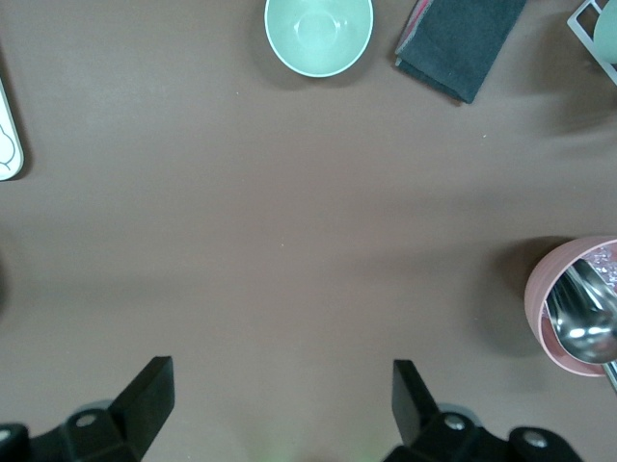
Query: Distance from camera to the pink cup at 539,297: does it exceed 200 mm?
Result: yep
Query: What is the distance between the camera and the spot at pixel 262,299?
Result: ~558 mm
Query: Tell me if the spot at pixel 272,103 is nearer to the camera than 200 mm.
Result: nope
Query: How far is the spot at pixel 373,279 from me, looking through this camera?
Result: ~556 mm
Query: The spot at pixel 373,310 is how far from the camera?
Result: ~569 mm
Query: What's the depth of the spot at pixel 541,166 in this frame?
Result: ~517 mm
